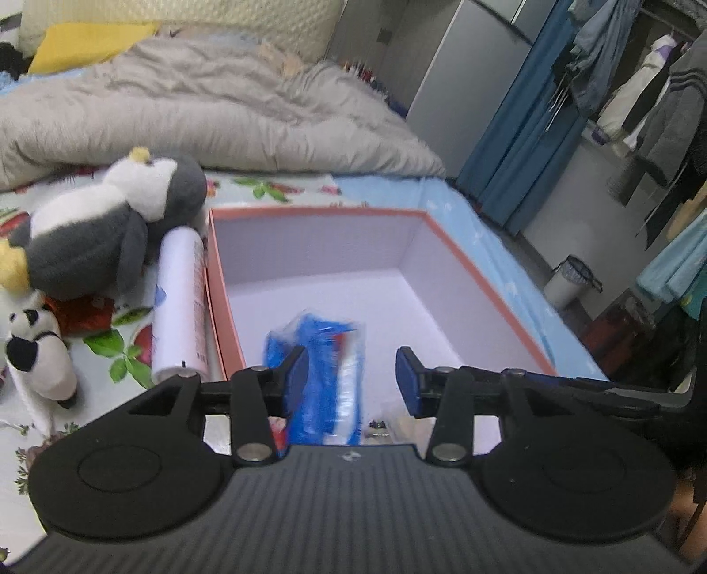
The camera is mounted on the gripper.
**Question:** camera to the spot at (x=124, y=45) longer than camera to the spot at (x=272, y=233)?
(a) Yes
(b) No
**Answer:** a

**Question:** Give the depth of the spot at (x=534, y=394) relative to the camera.
(a) 11.6cm
(b) 8.1cm
**Answer:** b

**Question:** How far off is the spot at (x=336, y=472) from whoever took this picture?
(a) 5.3cm
(b) 9.6cm
**Answer:** a

**Question:** I want the depth gap: how far behind the spot at (x=485, y=392) is the spot at (x=505, y=15)?
(a) 198.2cm
(b) 121.2cm
**Answer:** b

